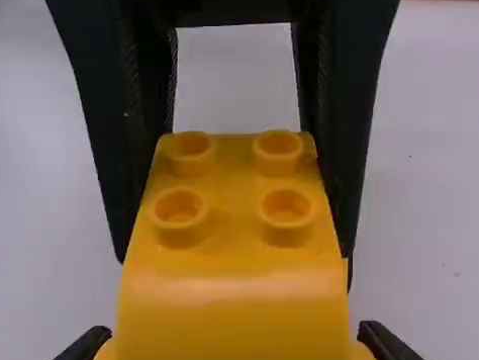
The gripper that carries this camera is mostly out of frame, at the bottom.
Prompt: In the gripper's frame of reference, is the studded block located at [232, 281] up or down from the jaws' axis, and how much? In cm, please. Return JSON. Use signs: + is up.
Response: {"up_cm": 3.6}

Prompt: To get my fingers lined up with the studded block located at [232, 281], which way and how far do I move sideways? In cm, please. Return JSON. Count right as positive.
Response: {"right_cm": -0.1}

